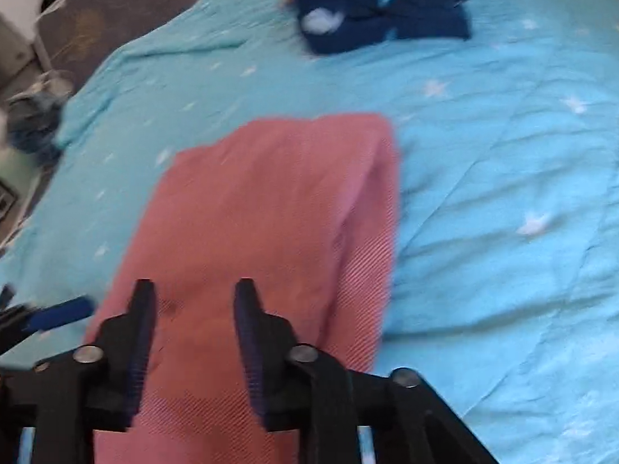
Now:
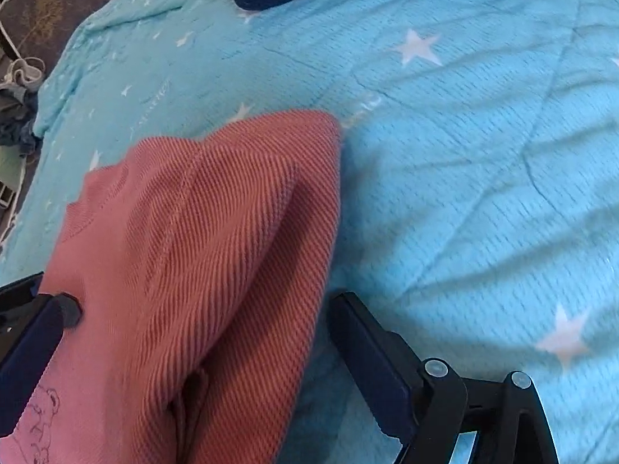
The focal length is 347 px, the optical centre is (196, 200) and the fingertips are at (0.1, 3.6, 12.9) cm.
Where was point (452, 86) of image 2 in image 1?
[454, 110]
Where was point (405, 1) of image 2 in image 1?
[428, 60]
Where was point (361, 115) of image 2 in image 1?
[398, 124]
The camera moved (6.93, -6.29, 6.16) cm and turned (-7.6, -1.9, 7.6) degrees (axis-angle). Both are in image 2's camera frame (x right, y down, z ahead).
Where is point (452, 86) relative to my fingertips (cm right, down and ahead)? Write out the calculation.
Match in image 1: (454, 110)
Lens distortion: too large to triangulate
Depth by eye: about 10.9 cm
Right of the camera: about 10.6 cm
Down from the camera: about -4.8 cm
From the fingertips = (right, down, depth) - fingertips = (10.6, -4.8, 10.9) - (0.1, 3.6, 12.9) = (10.5, -8.4, -2.0) cm
Would the fingertips close on that exact spot? no
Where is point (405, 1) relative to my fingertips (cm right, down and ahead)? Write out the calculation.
Match in image 1: (428, 60)
Lens distortion: too large to triangulate
Depth by eye: about 14.7 cm
Right of the camera: about 11.9 cm
Down from the camera: about -11.3 cm
From the fingertips = (right, down, depth) - fingertips = (11.9, -11.3, 14.7) - (0.1, 3.6, 12.9) = (11.8, -14.9, 1.8) cm
Would the fingertips close on that exact spot? no
